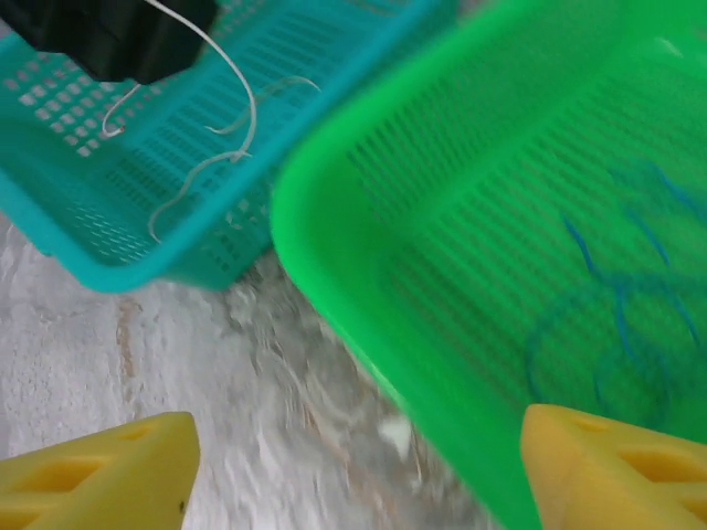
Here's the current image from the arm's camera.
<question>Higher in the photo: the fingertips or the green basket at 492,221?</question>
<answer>The green basket at 492,221</answer>
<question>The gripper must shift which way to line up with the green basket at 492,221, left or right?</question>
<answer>Right</answer>
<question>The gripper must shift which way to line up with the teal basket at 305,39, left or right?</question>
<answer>Left</answer>
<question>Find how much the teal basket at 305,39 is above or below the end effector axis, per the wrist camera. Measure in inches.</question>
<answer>Up: 3.7 in</answer>
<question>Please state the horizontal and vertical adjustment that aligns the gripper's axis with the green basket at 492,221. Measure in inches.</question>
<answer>Right: 3.7 in / down: 1.0 in</answer>
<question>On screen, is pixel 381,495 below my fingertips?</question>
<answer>Yes</answer>
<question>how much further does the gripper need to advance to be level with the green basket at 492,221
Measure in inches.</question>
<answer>Roughly 8.3 in</answer>
